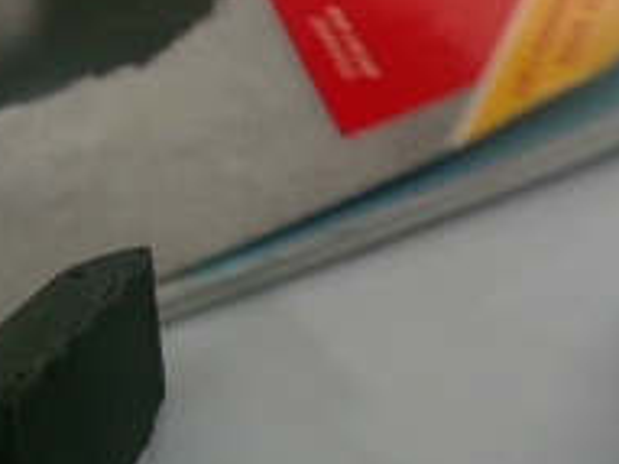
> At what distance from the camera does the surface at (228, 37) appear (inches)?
5.5 in
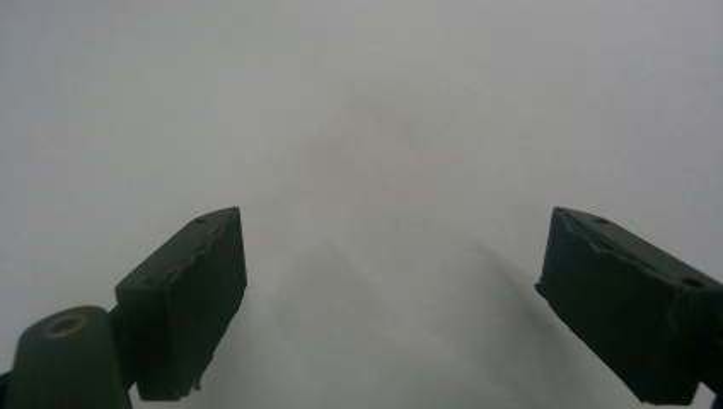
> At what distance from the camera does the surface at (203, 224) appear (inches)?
3.3 in
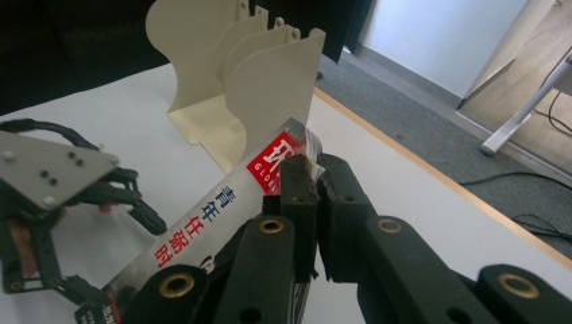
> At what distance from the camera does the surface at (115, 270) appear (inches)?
12.0 in
